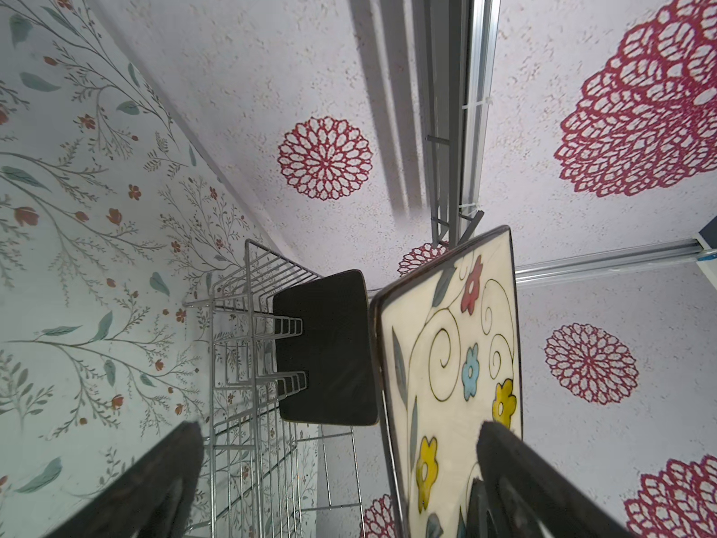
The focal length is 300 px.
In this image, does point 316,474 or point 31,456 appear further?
point 316,474

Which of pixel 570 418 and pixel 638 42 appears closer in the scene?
pixel 638 42

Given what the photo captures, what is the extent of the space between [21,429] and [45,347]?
0.054m

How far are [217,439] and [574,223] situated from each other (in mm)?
793

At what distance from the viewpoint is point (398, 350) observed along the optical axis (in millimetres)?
143

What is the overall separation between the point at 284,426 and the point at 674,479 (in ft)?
2.396

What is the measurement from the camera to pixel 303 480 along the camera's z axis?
2.022 feet

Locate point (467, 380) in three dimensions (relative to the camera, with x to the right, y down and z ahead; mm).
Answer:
(75, 73, 216)

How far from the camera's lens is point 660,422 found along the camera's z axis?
2.101ft

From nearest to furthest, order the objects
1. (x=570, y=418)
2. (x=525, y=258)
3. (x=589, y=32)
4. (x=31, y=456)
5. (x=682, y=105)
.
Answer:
(x=31, y=456) < (x=589, y=32) < (x=682, y=105) < (x=570, y=418) < (x=525, y=258)

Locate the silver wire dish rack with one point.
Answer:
[252,326]

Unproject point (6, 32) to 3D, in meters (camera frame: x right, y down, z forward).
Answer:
(-0.287, -0.181, 0.225)

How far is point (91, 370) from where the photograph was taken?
0.252 metres

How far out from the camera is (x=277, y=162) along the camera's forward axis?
0.535 metres

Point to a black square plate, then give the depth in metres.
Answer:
[327, 349], 0.472 metres

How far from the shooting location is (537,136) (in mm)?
516

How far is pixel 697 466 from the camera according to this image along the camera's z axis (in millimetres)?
599

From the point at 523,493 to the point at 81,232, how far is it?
357mm

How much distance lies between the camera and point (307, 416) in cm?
47.3
